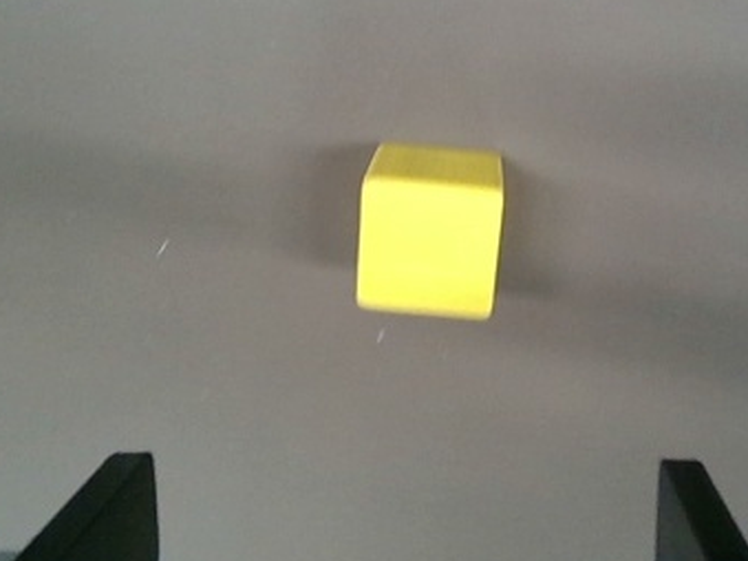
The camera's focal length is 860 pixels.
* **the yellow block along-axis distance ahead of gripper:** 142mm
